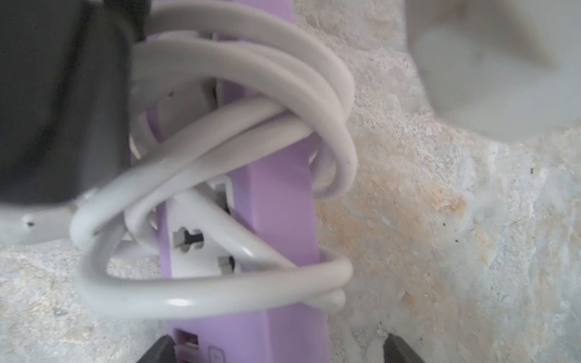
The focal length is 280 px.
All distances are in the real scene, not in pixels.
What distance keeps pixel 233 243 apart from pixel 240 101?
34 mm

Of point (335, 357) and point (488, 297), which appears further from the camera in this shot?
point (488, 297)

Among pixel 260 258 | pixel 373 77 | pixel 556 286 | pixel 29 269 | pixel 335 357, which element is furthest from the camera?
pixel 556 286

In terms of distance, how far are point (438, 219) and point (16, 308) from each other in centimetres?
21.6

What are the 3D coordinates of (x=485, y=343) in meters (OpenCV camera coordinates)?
(0.119, 0.092, 0.175)

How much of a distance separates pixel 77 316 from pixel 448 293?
0.194 metres

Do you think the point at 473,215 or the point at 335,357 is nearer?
the point at 335,357

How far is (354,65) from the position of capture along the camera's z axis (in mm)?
175

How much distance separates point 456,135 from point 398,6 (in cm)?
8.9

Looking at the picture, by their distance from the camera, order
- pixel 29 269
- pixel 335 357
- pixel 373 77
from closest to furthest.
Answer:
pixel 29 269 < pixel 335 357 < pixel 373 77

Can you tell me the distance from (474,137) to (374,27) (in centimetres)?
9.7

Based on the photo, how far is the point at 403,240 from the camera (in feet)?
0.550

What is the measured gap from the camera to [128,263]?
0.400 feet

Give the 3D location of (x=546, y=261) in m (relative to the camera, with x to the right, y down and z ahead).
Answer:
(0.176, 0.051, 0.199)

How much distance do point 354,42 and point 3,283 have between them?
0.208m

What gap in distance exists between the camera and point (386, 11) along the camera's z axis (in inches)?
7.42

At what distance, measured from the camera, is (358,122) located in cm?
17.0

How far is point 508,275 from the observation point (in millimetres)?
188

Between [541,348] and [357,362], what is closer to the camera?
[357,362]

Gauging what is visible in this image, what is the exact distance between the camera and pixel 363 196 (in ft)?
0.537

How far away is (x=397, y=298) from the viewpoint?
161 mm

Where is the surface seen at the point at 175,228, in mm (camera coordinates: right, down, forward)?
(-34, 13, 82)

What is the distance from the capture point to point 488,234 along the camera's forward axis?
0.187m
